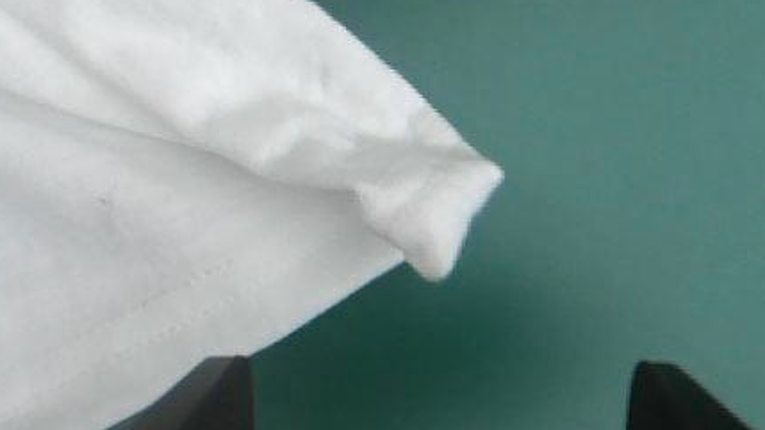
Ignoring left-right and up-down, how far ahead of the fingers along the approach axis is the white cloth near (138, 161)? About 62 mm, forward only.
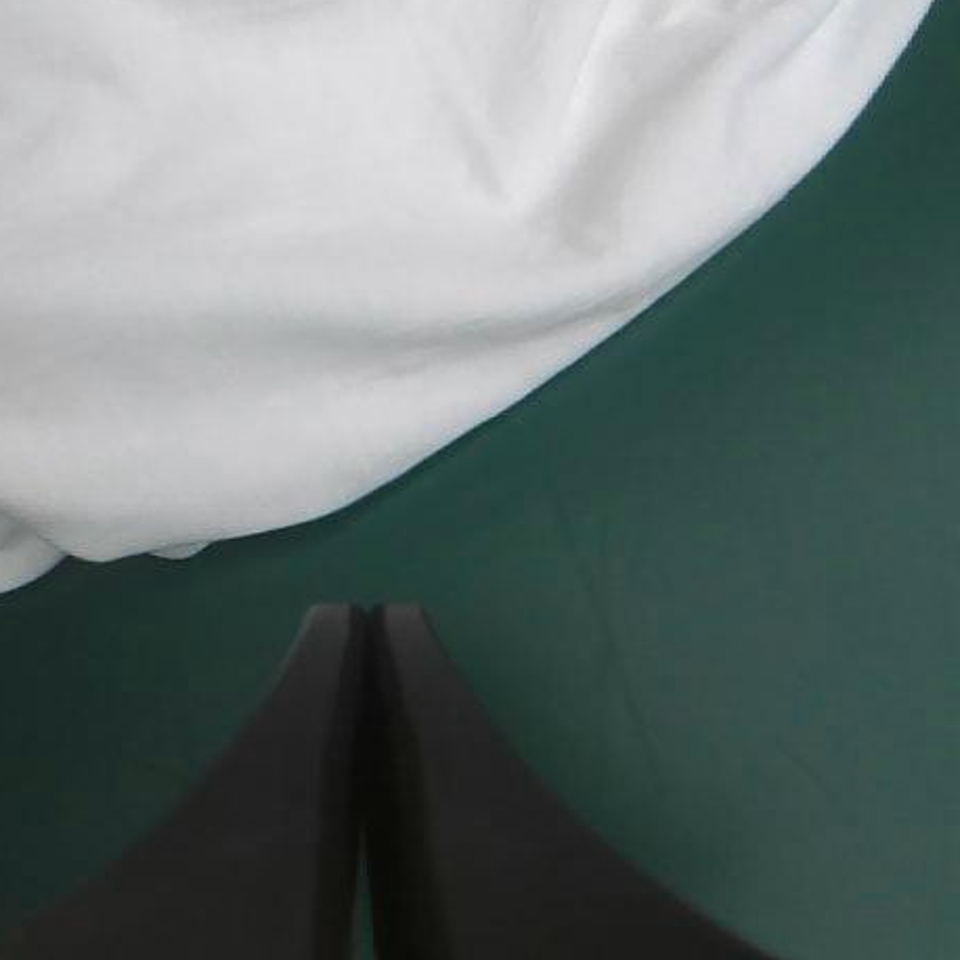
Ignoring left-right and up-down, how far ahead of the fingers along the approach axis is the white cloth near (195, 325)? About 94 mm, forward only.
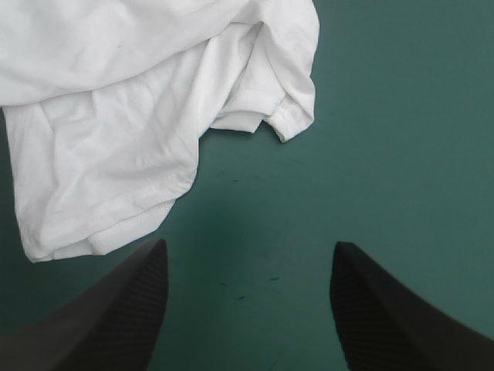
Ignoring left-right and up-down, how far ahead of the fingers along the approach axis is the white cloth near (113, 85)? About 222 mm, forward only.
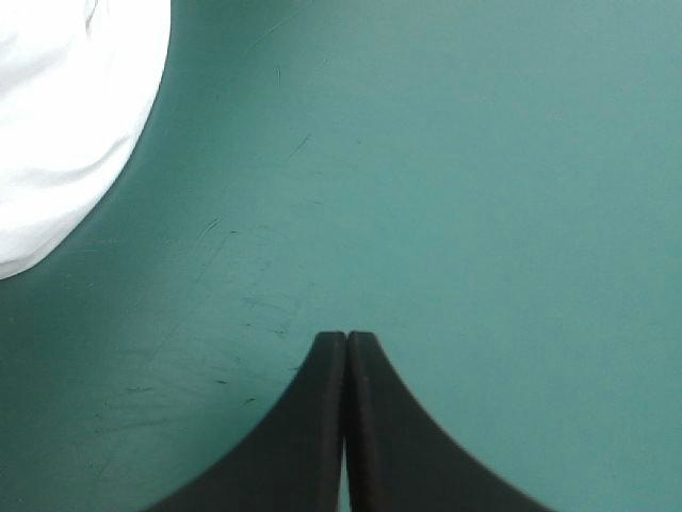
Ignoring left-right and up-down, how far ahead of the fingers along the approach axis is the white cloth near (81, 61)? About 239 mm, forward only.
